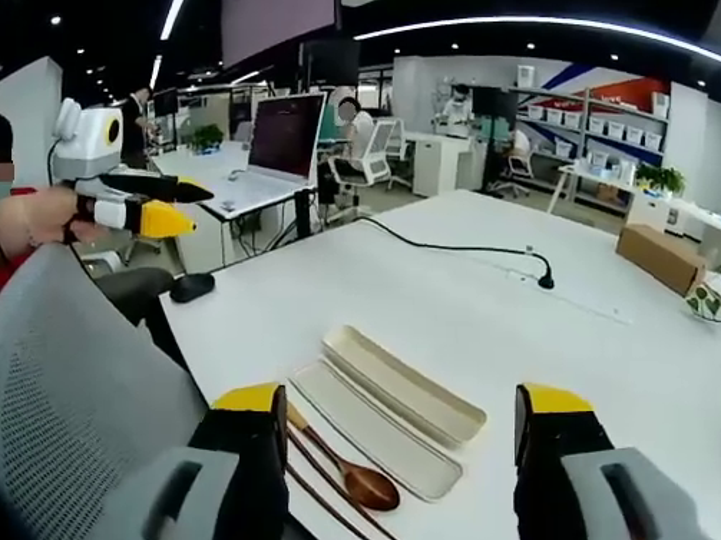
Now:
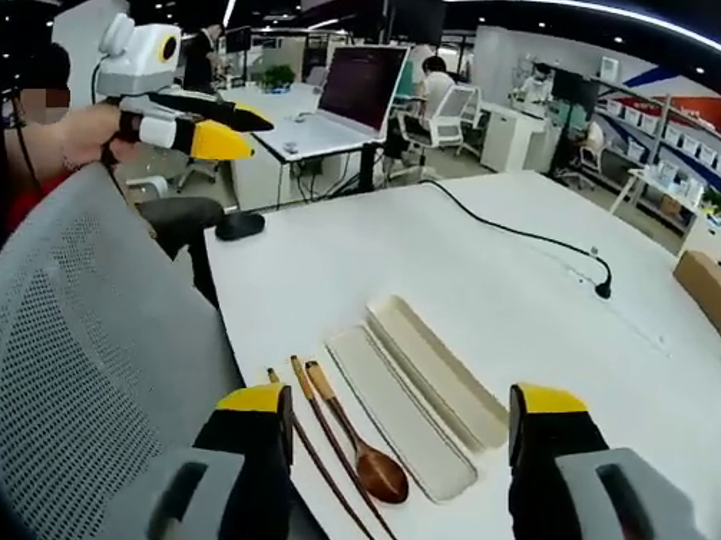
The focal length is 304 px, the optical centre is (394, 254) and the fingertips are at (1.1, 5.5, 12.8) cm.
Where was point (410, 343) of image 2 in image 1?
[369, 365]
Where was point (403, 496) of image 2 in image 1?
[395, 502]
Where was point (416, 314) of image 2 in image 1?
[368, 339]
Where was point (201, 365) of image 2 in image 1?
[175, 422]
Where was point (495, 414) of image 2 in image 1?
[461, 411]
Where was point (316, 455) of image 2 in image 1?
[301, 478]
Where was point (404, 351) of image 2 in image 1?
[365, 374]
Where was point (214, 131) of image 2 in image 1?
[159, 210]
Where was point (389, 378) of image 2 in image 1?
[356, 401]
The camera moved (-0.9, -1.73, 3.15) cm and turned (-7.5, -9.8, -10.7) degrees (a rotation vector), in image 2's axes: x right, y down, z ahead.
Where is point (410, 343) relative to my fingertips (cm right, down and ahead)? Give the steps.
Same point in image 1: (369, 365)
Lens distortion: too large to triangulate
Depth: about 36.9 cm
Right of the camera: about 2.0 cm
Down from the camera: about 11.2 cm
From the fingertips = (right, down, depth) - fingertips = (2.0, 11.2, 36.9) - (1.1, 5.5, 12.8) = (0.9, 5.7, 24.1) cm
Would closing now pinch that exact spot? no
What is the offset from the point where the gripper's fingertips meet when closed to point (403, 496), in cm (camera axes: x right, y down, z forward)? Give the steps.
Same point in image 1: (395, 502)
Lens distortion: noticeable, but triangulation still works here
Corrected for the turn = (395, 502) rotated by (7.5, 9.8, 10.7) degrees = (406, 443)
Disparity in y = 443 - 496 = -53 px
Pixels from centre = 443 - 254 = 189 px
Depth = (focal length * move down - pixels from centre * move ahead) / disparity = (304 * (-1.73) - 189 * 3.15) / (-53) = (-525.92 - 595.35) / (-53) = -1121.27 / (-53) = 21.2 cm
Right of the camera: about 0.8 cm
Down from the camera: about 22.2 cm
From the fingertips = (right, down, depth) - fingertips = (0.8, 22.2, 21.2) - (1.1, 5.5, 12.8) = (-0.3, 16.7, 8.4) cm
Would closing now pinch that exact spot? no
